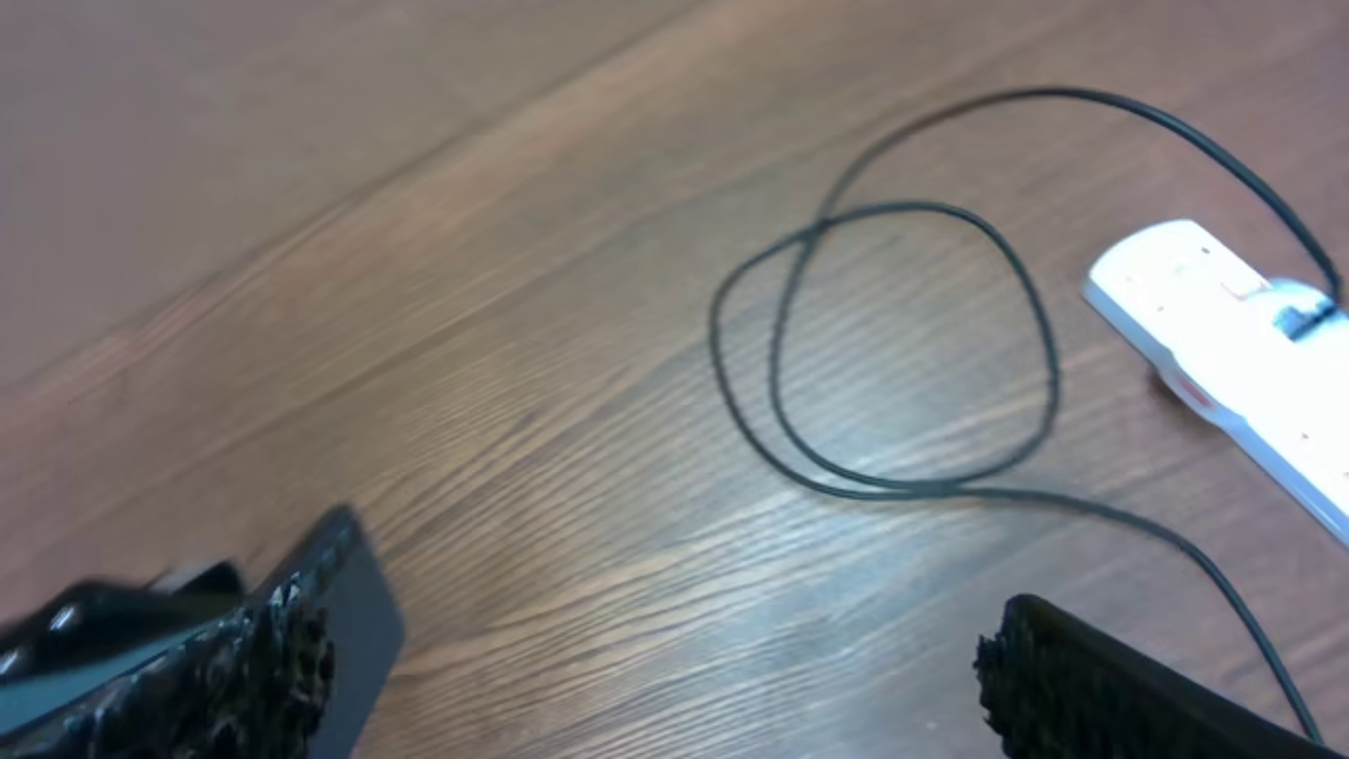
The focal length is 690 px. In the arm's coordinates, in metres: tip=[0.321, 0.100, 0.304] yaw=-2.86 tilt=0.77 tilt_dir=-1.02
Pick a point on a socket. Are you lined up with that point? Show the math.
Socket: at (1244, 359)
Where the gripper would land if it went straight down: (807, 602)
Error right in the image ≈ 0.207 m
Error up in the image ≈ 0.109 m
Image right, in the arm's axes = (cos(yaw), sin(yaw)) = (cos(-2.86), sin(-2.86)) = (-0.961, -0.278)
Image up, in the arm's axes = (-sin(yaw), cos(yaw)) = (0.278, -0.961)
Move = error right × image right + error up × image up = 0.207 × (-0.961, -0.278) + 0.109 × (0.278, -0.961) = (-0.169, -0.162) m
Goal = tip + move = (0.321, 0.100) + (-0.169, -0.162) = (0.152, -0.062) m
Length of the move = √((-0.169)² + (-0.162)²) = 0.234 m
Lined up (within 0.02 m)? 0.234 ≥ 0.02, so no
